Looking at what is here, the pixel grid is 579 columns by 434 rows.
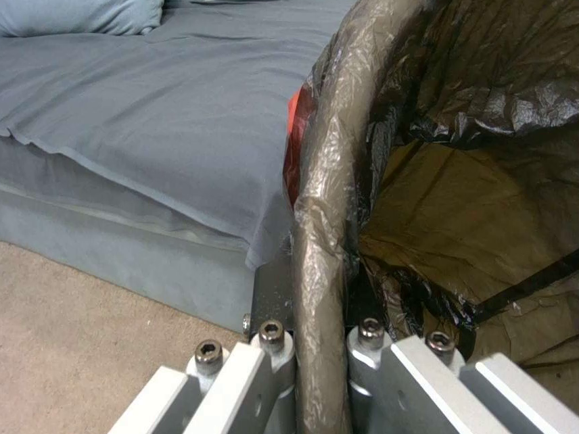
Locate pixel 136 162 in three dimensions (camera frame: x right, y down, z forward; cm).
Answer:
(-20.9, -5.5, 44.4)

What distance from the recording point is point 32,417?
1.715 ft

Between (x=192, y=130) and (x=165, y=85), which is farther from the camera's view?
(x=165, y=85)

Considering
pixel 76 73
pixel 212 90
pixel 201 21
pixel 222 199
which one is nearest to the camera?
pixel 222 199

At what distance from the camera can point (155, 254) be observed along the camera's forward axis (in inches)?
22.41

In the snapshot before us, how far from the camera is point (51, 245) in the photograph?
0.722 metres

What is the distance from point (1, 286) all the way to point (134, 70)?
488 millimetres

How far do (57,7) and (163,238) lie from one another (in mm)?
718

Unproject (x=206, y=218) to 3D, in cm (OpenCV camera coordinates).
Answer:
(-10.9, 0.2, 42.9)

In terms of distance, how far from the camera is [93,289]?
2.279 feet

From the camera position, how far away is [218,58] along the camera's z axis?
658 millimetres

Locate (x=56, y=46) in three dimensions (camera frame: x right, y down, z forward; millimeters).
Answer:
(-595, -327, 827)

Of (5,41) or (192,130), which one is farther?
(5,41)

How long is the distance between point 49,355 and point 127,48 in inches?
20.49

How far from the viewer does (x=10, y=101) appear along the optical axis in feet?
1.962

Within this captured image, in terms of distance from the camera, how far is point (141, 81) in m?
0.604

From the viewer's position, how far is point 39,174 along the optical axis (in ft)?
1.757

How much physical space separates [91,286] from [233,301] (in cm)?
37.3

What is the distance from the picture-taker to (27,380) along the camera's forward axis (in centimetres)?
56.6

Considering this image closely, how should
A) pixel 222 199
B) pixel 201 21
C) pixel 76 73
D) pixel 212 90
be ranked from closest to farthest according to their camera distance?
pixel 222 199
pixel 212 90
pixel 76 73
pixel 201 21

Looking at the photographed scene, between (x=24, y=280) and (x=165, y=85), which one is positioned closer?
(x=165, y=85)

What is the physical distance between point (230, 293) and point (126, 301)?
0.274 m

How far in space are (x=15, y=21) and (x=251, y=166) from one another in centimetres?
100.6
